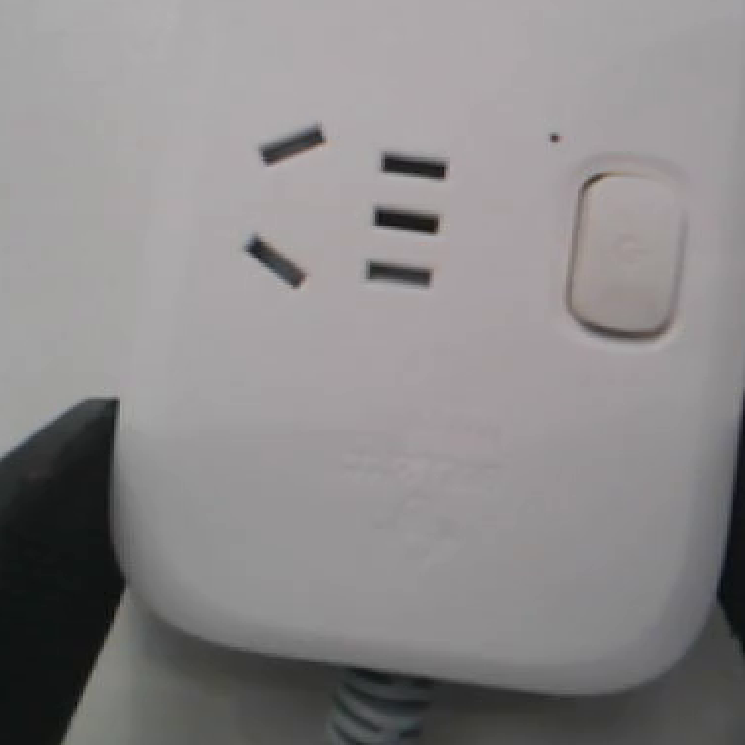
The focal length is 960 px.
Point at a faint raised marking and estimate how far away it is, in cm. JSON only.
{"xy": [423, 480], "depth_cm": 10.9}
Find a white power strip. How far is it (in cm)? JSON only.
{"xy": [458, 57], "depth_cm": 11.3}
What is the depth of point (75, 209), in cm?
14.4
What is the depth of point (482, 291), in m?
0.111
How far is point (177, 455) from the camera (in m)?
0.109
